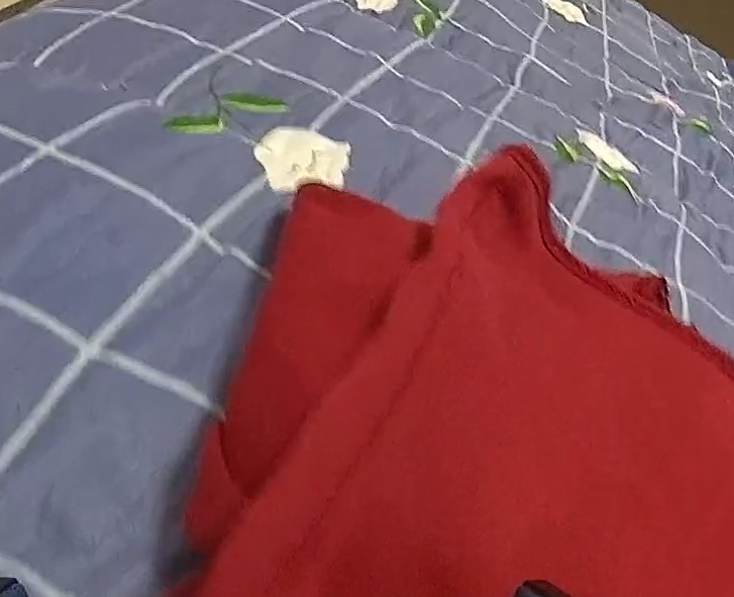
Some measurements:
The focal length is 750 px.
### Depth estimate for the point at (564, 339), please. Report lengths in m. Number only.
0.264

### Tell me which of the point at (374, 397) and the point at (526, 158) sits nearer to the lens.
point at (374, 397)

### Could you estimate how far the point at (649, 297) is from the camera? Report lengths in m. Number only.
0.329

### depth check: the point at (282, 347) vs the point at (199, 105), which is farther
point at (199, 105)

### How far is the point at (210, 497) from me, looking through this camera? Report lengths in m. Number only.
0.163

